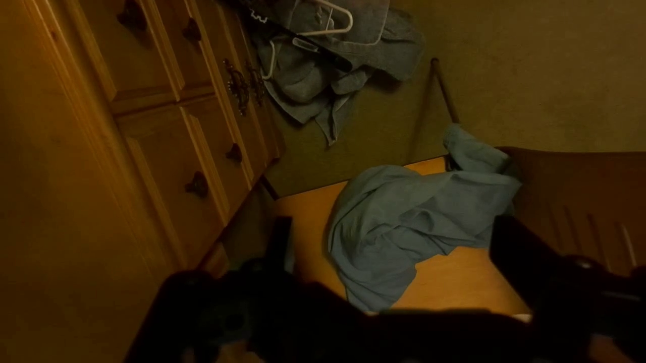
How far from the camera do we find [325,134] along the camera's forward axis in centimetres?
102.7

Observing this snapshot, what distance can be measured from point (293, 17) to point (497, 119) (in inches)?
24.04

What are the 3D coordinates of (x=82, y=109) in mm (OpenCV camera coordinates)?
(-194, -60, 296)

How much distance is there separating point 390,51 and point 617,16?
1.948 ft

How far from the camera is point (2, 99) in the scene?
0.292 metres

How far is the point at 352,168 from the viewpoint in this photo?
1.078m

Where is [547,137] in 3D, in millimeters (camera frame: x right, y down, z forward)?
(617, -130, 1029)

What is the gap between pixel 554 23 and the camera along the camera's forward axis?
941mm

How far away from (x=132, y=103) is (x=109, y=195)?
0.090 m

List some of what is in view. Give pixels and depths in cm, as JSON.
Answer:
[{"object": "chair", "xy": [454, 284], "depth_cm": 73.4}, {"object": "dresser", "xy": [96, 176], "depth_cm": 31.1}]

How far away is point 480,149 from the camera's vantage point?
2.029ft

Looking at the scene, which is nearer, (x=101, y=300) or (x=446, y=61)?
(x=101, y=300)

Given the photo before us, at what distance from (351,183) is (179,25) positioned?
358mm

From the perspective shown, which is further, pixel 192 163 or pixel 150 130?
pixel 192 163

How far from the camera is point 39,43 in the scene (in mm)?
280

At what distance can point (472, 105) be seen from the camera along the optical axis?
1.016 meters

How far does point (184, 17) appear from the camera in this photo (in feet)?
1.674

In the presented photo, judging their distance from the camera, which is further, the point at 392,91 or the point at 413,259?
the point at 392,91
